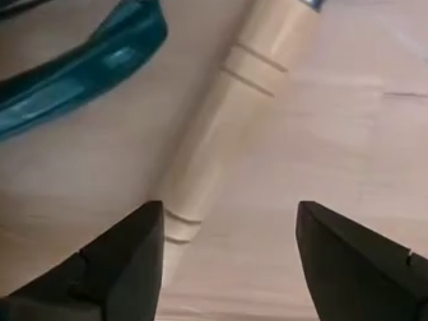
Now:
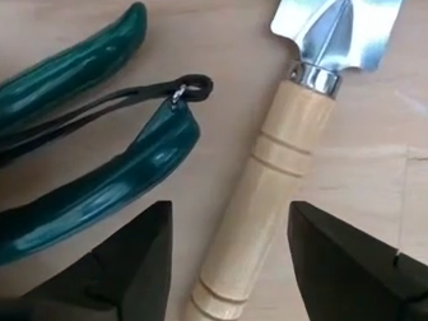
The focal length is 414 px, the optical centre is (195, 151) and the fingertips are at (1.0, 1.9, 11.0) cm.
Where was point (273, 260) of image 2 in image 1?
[233, 182]
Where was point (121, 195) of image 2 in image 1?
[73, 94]
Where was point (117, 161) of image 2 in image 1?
[71, 55]
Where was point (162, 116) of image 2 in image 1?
[126, 8]
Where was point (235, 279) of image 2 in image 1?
[192, 199]
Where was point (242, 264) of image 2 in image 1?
[201, 184]
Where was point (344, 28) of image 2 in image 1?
out of view
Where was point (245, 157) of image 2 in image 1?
[214, 68]
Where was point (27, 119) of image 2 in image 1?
out of view
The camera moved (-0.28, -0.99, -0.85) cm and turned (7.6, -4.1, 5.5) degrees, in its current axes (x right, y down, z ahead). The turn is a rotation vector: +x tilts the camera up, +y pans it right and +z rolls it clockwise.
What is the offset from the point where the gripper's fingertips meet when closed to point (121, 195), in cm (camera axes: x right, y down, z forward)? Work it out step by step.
In image 1: (73, 94)
Lens distortion: small
Without the rotation = (73, 94) rotated by (-7.6, 4.1, -5.5) degrees = (103, 160)
Shift in y = 160 - 195 = -35 px
Pixels from centre = 160 - 151 = 9 px
Depth = (focal length * move down - pixels from centre * move ahead) / shift = (414 * (-0.99) - 9 * (-0.85)) / (-35) = (-409.86 - (-7.65)) / (-35) = -402.21 / (-35) = 11.5 cm
Right of the camera = (x - centre x) * depth / focal length = (121 - 195) * 11.5 / 414 = -2.1 cm
Down from the camera = (y - centre y) * depth / focal length = (195 - 151) * 11.5 / 414 = 1.2 cm
From the fingertips = (right, down, depth) - fingertips = (-2.1, 1.2, 11.5) - (1.0, 1.9, 11.0) = (-3.1, -0.7, 0.5) cm
Between the fingers? maybe
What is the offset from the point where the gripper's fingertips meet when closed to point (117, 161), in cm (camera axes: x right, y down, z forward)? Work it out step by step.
In image 1: (71, 55)
Lens distortion: small
Without the rotation = (71, 55) rotated by (-7.6, 4.1, -5.5) degrees = (99, 123)
Shift in y = 123 - 161 = -38 px
Pixels from centre = 123 - 151 = -28 px
Depth = (focal length * move down - pixels from centre * move ahead) / shift = (414 * (-0.99) - (-28) * (-0.85)) / (-38) = (-409.86 - 23.8) / (-38) = -433.66 / (-38) = 11.4 cm
Right of the camera = (x - centre x) * depth / focal length = (117 - 195) * 11.4 / 414 = -2.1 cm
Down from the camera = (y - centre y) * depth / focal length = (161 - 151) * 11.4 / 414 = 0.3 cm
From the fingertips = (right, down, depth) - fingertips = (-2.1, 0.3, 11.4) - (1.0, 1.9, 11.0) = (-3.1, -1.6, 0.4) cm
Between the fingers? maybe
